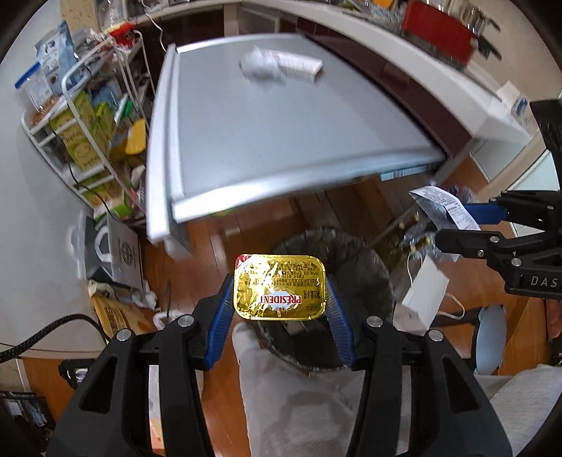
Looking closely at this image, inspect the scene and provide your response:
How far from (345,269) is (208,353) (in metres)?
0.442

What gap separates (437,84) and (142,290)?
1.061 m

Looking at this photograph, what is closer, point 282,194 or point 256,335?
point 282,194

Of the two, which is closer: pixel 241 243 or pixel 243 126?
pixel 243 126

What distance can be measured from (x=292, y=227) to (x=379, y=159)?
752 mm

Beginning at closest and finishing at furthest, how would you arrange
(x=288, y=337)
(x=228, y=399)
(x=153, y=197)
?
1. (x=153, y=197)
2. (x=288, y=337)
3. (x=228, y=399)

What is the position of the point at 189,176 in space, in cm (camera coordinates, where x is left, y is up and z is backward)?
(8.7, 5.2, -19.4)

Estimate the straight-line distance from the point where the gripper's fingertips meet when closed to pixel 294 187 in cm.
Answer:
9.4

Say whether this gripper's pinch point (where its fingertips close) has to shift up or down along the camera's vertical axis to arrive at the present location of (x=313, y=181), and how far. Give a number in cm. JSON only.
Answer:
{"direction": "up", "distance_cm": 7.9}

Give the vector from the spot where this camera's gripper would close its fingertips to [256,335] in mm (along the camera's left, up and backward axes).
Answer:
(81, -343, -581)

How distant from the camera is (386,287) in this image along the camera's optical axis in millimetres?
389

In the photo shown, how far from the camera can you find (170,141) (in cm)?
21.1

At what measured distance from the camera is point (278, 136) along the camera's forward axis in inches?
8.82

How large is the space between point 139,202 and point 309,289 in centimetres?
82.2

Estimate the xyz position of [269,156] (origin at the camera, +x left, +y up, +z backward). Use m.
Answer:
(0.010, 0.074, -0.210)

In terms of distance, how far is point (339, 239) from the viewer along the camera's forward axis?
42.2 cm

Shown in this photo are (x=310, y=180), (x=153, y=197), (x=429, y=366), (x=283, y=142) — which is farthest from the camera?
(x=283, y=142)

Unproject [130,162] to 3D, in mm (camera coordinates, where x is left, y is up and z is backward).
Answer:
(626, 285, -721)

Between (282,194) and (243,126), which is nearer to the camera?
(282,194)

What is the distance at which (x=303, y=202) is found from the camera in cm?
89.5

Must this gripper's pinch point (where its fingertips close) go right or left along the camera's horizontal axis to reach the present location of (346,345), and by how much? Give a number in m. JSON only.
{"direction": "right", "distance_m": 0.025}

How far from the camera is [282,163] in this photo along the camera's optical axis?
20.7 centimetres

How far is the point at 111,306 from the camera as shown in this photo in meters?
0.510

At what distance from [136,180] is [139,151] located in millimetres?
122

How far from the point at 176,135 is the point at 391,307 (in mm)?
456

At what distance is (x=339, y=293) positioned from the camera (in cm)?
9.5

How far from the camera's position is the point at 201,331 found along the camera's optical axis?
2.77 inches
